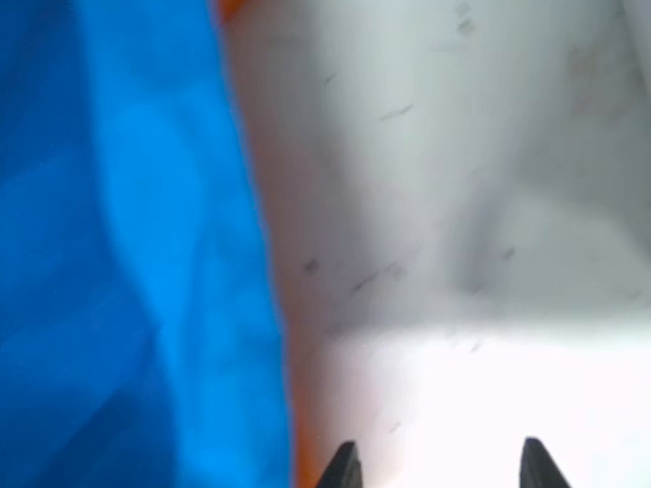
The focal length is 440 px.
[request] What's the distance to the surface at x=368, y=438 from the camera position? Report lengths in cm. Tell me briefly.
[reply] The z-distance from the camera to the surface at x=368, y=438 is 14.3 cm.
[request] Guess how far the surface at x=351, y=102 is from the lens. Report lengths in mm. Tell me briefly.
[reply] The surface at x=351, y=102 is at a depth of 136 mm.
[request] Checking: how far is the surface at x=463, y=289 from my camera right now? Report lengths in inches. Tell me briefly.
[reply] From the lens, the surface at x=463, y=289 is about 5.1 in away.
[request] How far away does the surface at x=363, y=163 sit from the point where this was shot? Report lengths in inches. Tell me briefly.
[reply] The surface at x=363, y=163 has a depth from the camera of 5.4 in.
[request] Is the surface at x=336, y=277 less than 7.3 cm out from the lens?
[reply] No.
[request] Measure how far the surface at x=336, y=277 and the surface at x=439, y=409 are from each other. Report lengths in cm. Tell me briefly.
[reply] Measured in 3D, the distance from the surface at x=336, y=277 to the surface at x=439, y=409 is 4.9 cm.
